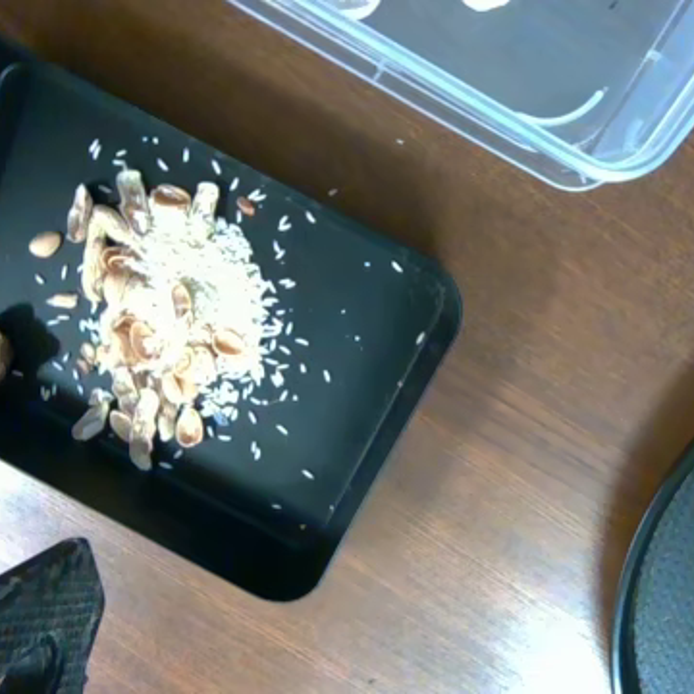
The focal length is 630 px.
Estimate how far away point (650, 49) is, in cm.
27.3
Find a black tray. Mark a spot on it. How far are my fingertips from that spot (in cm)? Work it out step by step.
Where the fingertips would meet: at (403, 571), depth ≈ 9.5 cm
Black tray: at (2, 118), depth ≈ 30.8 cm
Ahead = object depth − fingertip depth = 30.8 − 9.5 = 21.3 cm
Right of the fingertips ≈ -20.1 cm
Down from the fingertips ≈ -14.9 cm
Distance = √(ahead² + right² + down²) = √(21.3² + (-20.1)² + (-14.9)²) = 32.9 cm
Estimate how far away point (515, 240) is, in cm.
30.0
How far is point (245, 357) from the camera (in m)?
0.320
